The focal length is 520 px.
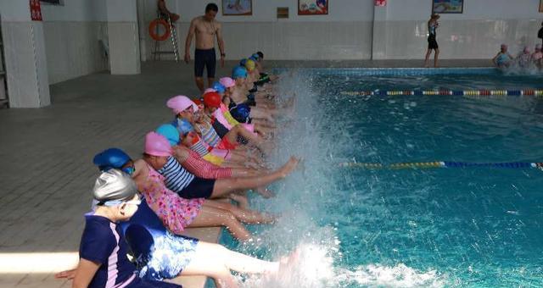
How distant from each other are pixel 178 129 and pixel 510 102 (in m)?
7.80

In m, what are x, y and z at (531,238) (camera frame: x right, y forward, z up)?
(1.91, 3.81, -0.69)

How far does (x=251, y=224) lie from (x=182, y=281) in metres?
1.08

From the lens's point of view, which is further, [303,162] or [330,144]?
[330,144]

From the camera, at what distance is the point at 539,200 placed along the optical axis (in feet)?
14.9

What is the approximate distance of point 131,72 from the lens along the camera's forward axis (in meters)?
13.1

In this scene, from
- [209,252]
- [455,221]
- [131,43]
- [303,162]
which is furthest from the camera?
[131,43]

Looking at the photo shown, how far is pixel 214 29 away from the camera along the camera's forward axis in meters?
9.47

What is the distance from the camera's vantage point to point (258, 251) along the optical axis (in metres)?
3.52

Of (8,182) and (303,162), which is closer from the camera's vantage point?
(8,182)

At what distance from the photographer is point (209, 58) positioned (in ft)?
30.7

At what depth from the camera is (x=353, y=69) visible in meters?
14.3

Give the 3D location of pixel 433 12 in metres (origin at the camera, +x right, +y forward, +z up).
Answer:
(5.24, 16.84, 4.28)

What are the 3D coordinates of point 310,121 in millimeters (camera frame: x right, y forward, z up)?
(587, 7734, 335)

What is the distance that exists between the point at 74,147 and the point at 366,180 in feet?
10.3

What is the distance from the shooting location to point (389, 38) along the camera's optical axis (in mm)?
17078

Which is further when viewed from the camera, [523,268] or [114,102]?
[114,102]

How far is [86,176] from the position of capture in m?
4.57

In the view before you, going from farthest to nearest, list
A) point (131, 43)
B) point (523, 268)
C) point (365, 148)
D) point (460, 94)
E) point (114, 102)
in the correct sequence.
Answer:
point (131, 43) → point (460, 94) → point (114, 102) → point (365, 148) → point (523, 268)

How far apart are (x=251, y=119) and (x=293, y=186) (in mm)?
1860

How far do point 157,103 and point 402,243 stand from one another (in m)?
5.74

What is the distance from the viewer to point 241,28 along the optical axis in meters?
17.4

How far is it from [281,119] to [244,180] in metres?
3.53
